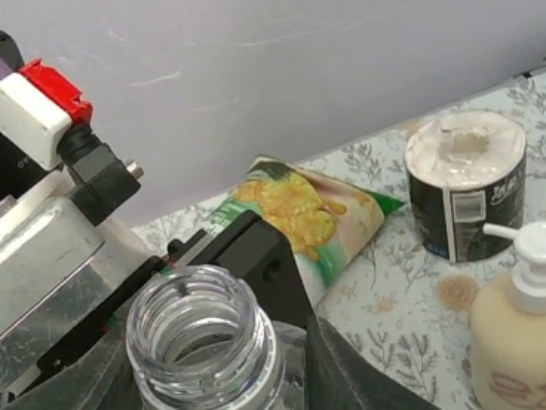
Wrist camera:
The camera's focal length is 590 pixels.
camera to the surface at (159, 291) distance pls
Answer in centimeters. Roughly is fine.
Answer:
Somewhere near 13 cm.
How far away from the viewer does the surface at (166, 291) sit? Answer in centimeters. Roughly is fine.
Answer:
Somewhere near 13 cm.
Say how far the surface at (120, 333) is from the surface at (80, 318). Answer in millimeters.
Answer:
I'd say 9 mm.
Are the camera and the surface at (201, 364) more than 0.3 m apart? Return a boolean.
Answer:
False
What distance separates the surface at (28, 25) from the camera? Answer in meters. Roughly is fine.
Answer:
Roughly 0.58 m.
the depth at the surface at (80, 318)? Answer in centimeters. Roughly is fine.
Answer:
The camera is 12 cm from the surface at (80, 318).
